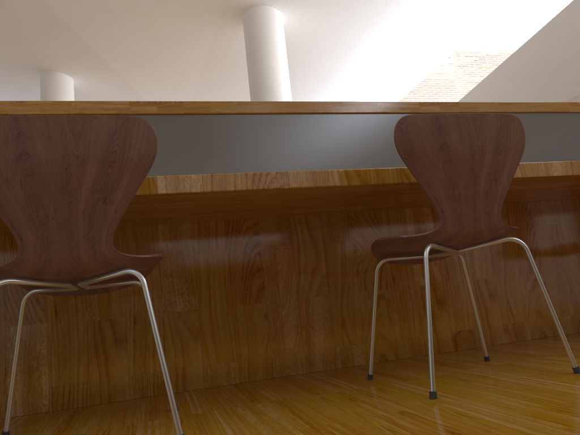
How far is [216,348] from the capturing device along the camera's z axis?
5.54 ft

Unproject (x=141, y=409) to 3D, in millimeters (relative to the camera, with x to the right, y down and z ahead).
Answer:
(-417, 538, 1410)

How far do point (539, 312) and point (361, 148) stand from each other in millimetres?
981

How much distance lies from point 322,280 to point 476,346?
668 mm

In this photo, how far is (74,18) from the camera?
18.0ft

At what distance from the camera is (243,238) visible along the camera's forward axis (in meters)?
1.78

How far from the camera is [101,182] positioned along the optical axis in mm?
1059

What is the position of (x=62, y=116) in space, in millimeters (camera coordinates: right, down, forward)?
(-474, -210, 1043)

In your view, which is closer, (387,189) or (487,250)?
(387,189)

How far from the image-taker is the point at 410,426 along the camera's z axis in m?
0.94

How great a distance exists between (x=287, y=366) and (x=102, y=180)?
980mm

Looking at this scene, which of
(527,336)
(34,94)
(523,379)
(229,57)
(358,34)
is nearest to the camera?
(523,379)

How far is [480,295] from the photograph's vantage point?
198cm

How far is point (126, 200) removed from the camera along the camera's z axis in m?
1.08

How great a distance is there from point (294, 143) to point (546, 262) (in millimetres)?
1158

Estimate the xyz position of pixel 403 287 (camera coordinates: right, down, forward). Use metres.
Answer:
(0.43, 0.27, 1.90)

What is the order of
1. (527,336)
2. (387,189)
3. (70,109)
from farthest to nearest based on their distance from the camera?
1. (527,336)
2. (70,109)
3. (387,189)

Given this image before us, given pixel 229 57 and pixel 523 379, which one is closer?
pixel 523 379

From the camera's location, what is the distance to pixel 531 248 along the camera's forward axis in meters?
2.08

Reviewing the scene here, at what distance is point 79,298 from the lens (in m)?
1.61

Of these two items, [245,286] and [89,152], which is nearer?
[89,152]

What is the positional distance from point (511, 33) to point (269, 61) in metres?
2.24

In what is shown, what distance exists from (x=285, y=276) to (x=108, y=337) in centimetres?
62
